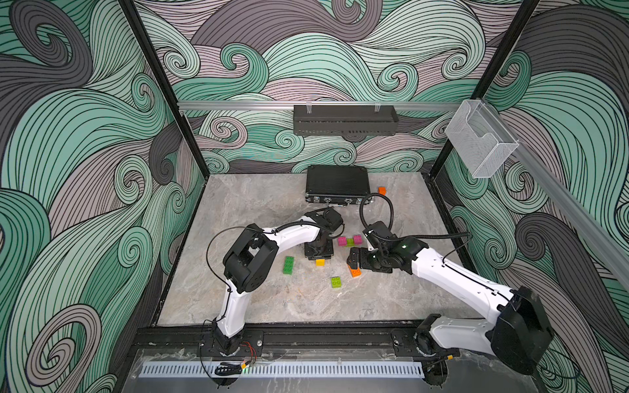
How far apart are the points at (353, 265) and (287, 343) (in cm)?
32.9
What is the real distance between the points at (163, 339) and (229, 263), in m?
0.476
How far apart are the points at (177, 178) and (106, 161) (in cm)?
35.8
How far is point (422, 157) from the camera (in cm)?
121.2
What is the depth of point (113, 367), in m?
0.684
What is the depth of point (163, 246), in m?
0.922
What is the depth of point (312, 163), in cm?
121.5
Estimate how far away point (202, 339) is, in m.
0.750
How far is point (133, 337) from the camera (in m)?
0.756
